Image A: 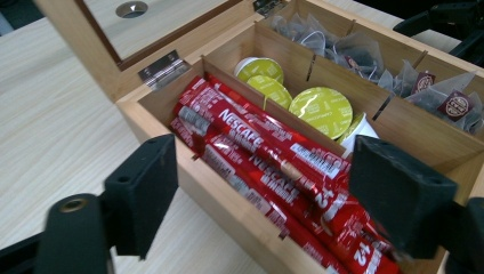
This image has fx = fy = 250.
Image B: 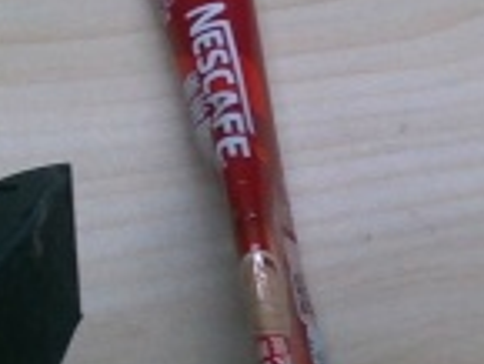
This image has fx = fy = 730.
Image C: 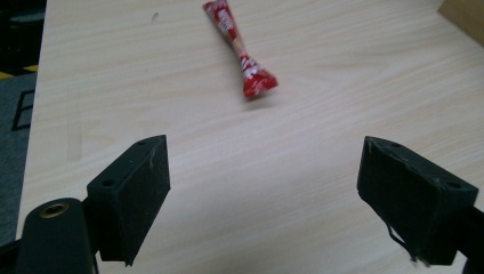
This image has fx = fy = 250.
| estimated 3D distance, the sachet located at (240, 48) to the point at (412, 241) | 180 mm |
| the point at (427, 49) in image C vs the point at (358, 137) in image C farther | The point at (427, 49) in image C |
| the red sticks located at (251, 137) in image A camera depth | 156 mm |
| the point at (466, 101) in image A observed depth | 189 mm |
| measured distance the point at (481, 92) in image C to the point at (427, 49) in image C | 59 mm |
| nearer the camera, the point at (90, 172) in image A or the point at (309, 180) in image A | The point at (309, 180) in image A |
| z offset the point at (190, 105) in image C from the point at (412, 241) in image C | 125 mm |
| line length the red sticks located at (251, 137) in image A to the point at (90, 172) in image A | 172 mm |
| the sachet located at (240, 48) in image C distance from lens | 209 mm |
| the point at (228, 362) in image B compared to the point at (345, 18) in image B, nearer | The point at (228, 362) in image B |
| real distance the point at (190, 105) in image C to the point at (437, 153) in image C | 186 mm |
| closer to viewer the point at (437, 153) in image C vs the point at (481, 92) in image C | The point at (437, 153) in image C |
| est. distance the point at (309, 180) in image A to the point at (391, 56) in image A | 177 mm |
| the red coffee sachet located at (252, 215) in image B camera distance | 123 mm |
